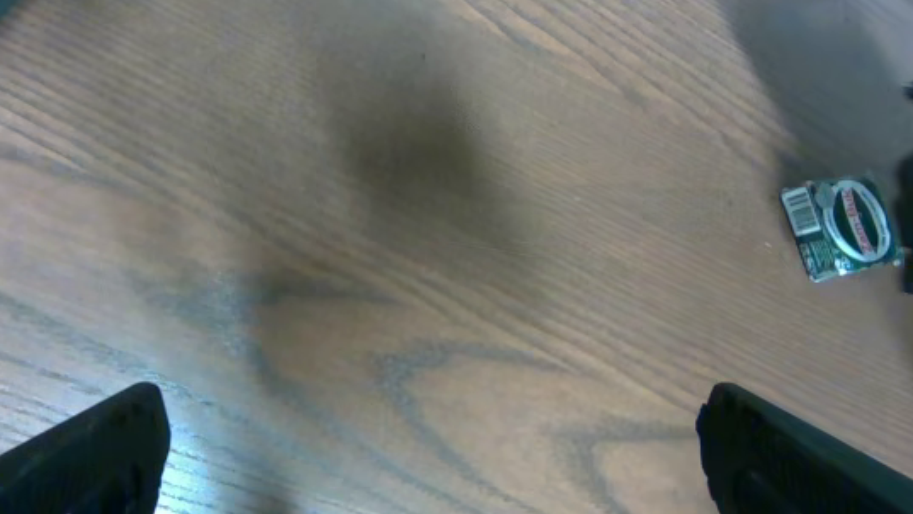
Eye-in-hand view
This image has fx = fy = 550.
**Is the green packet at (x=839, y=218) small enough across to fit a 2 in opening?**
no

